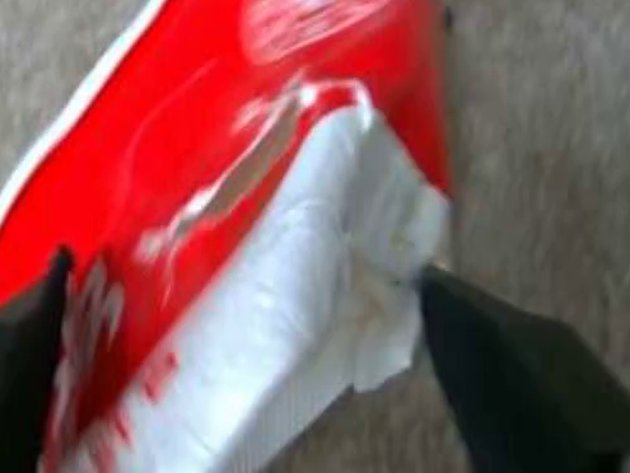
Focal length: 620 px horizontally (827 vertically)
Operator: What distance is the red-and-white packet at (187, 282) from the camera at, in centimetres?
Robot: 11.6 centimetres
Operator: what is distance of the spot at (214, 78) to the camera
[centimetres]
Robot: 12.8 centimetres
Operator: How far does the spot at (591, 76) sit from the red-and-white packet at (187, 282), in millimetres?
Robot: 89 millimetres
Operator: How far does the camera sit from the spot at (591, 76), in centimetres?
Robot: 14.1 centimetres
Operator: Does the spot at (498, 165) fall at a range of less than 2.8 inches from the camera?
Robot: no
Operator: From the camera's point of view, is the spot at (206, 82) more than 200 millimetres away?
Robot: no
